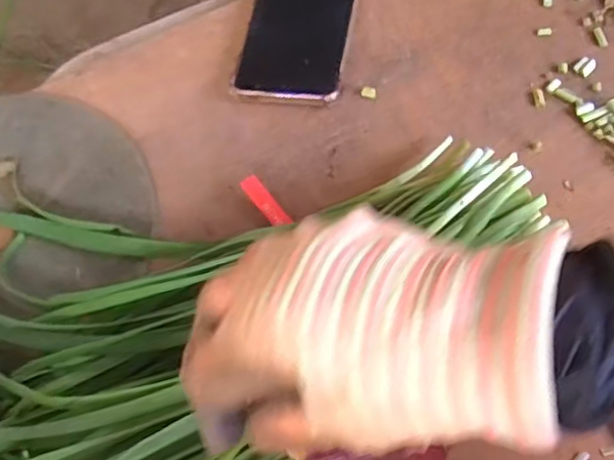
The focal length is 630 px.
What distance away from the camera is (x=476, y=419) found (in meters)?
0.176

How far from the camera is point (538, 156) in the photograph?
0.407 meters

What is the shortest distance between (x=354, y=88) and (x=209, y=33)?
0.382 feet

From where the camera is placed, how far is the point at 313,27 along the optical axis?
472 millimetres

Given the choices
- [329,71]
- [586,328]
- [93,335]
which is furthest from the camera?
[329,71]

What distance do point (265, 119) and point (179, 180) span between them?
7.2 centimetres

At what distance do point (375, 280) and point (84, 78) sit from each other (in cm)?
37.8

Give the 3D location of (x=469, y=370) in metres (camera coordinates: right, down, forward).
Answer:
(0.048, 0.042, 0.175)

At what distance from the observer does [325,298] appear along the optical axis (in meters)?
0.194

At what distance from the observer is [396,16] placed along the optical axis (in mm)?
477

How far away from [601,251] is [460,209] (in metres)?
0.132

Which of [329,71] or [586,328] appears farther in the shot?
[329,71]

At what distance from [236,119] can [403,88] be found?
0.117 m

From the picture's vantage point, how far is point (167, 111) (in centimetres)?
47.8

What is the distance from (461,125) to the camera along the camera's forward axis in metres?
0.424

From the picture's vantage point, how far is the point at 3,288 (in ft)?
1.459

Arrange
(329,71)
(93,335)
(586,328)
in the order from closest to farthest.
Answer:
(586,328) → (93,335) → (329,71)

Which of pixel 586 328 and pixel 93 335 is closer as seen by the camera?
pixel 586 328

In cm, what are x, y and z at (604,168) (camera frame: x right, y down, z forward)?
(19.9, -4.1, 39.4)

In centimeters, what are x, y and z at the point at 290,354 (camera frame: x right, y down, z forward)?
(-0.3, 3.9, 19.2)

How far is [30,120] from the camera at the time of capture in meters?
0.503

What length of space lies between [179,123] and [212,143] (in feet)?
0.098
